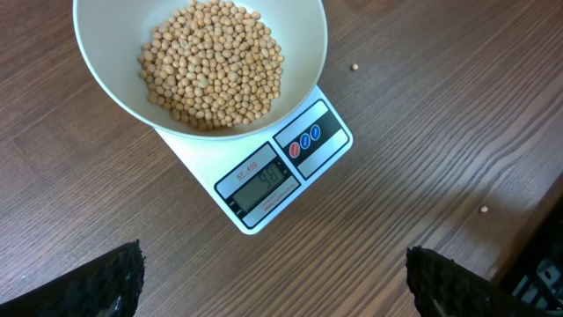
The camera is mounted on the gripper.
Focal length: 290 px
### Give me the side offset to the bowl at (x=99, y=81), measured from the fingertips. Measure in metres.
0.108 metres left, approximately.

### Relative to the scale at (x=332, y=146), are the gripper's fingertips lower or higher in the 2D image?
The gripper's fingertips are lower in the 2D image.

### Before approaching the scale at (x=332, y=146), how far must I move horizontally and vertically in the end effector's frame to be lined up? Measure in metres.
It's 0.053 metres right and 0.046 metres down in the gripper's frame.

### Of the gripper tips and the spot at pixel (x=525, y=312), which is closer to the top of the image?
The gripper tips are nearer the top of the image than the spot at pixel (x=525, y=312).

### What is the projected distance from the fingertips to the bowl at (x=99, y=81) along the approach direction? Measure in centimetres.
Close to 10.0 centimetres.

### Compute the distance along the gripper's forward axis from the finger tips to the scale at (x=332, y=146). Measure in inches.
Roughly 7.9 inches ahead of the tips.

